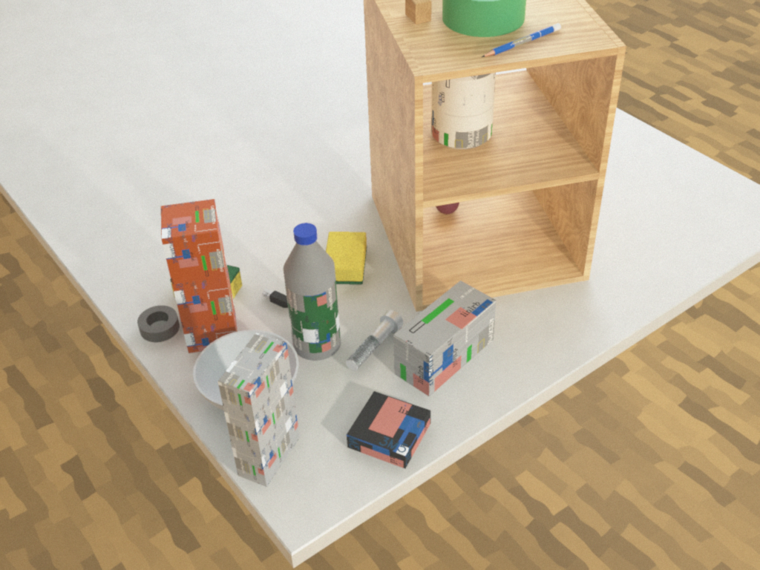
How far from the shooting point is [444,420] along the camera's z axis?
122.6 centimetres

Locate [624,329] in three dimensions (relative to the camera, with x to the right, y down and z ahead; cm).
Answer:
(34.8, 6.4, 133.9)

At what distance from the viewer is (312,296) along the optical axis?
4.040 ft

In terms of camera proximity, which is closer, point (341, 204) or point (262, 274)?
point (262, 274)

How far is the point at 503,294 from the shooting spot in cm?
139.8

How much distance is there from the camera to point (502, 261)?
1.442 meters

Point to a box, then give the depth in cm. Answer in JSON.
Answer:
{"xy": [389, 429], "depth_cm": 118.2}

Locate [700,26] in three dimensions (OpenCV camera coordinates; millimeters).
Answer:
(1262, -1016, 3699)

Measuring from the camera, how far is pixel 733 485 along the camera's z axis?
209.6 centimetres

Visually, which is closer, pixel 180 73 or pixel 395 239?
pixel 395 239

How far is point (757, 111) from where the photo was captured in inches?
127.12

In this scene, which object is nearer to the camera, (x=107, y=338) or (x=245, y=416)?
(x=245, y=416)

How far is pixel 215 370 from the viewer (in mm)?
1277

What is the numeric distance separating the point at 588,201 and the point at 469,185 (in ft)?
0.621

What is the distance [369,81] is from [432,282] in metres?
0.320

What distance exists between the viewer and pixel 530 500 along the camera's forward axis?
2082mm

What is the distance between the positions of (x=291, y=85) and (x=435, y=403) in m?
0.873

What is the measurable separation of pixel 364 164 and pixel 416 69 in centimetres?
53.7
